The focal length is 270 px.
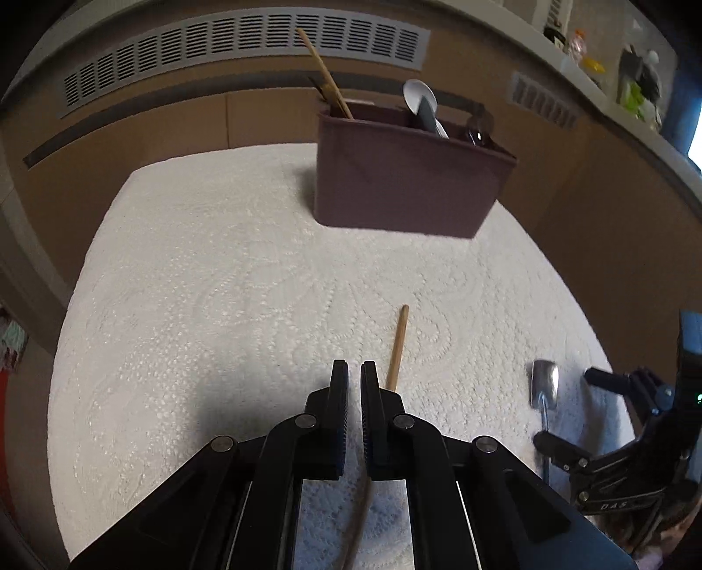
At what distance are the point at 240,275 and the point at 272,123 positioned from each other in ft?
0.931

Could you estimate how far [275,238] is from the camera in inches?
8.92

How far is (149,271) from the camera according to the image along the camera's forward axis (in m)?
0.183

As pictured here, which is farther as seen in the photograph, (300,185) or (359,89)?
(359,89)

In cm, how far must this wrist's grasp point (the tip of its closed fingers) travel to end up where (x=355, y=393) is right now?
3.6

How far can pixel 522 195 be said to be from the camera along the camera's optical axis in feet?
1.917

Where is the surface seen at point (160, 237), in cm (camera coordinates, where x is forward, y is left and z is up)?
(20.8, 18.4, 5.7)

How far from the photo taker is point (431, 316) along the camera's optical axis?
20.3cm

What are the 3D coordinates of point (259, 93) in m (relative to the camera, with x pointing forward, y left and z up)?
(0.289, 0.132, 0.291)

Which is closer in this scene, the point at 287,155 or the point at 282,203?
the point at 282,203

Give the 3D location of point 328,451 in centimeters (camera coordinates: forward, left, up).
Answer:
(6.6, 0.6, -4.3)

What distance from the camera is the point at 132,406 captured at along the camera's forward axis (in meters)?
0.120

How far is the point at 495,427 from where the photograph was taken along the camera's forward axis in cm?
15.2

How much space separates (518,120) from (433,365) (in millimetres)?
557

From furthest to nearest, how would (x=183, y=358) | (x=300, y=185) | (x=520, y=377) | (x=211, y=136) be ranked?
(x=211, y=136) > (x=300, y=185) > (x=520, y=377) > (x=183, y=358)

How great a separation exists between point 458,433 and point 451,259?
162mm

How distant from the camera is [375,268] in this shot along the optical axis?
8.80 inches

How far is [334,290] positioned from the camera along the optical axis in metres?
0.203

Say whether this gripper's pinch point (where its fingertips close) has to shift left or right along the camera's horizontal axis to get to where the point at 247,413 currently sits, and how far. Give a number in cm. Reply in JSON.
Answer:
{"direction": "left", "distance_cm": 6.0}

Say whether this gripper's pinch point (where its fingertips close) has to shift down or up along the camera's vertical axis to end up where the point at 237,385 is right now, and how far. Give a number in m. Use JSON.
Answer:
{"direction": "down", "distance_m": 0.019}

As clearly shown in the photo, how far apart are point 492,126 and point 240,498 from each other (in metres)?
0.348

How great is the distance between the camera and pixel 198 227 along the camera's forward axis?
222mm

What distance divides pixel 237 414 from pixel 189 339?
6.2cm

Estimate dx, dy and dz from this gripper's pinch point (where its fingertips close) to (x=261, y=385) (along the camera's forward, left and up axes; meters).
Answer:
(0.020, 0.055, -0.019)

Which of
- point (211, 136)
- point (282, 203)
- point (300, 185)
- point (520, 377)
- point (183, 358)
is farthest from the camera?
point (211, 136)

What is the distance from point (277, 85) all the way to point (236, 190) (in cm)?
19.2

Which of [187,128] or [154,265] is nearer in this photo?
[154,265]
